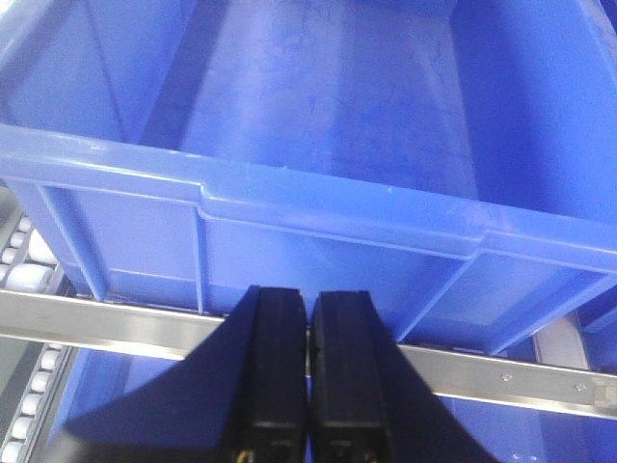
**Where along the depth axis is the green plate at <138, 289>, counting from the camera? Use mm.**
Not in the image.

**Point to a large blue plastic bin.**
<318, 197>

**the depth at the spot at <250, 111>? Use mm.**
458 mm.

